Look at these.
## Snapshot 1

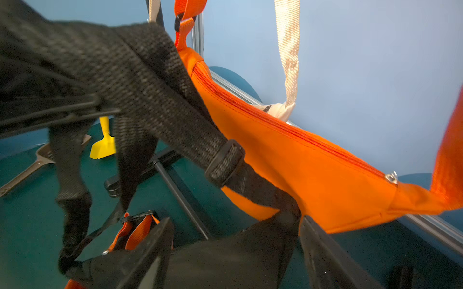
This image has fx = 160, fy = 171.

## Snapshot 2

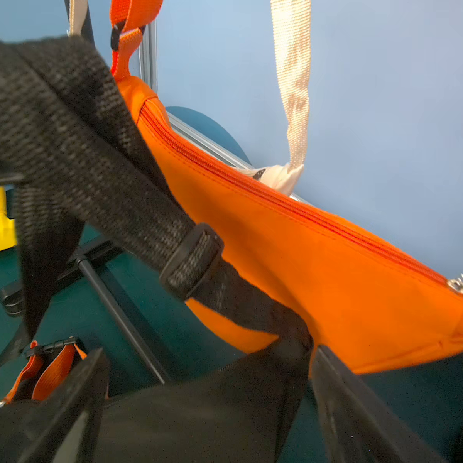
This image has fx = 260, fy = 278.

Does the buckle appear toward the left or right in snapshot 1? left
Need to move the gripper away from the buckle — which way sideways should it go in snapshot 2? right
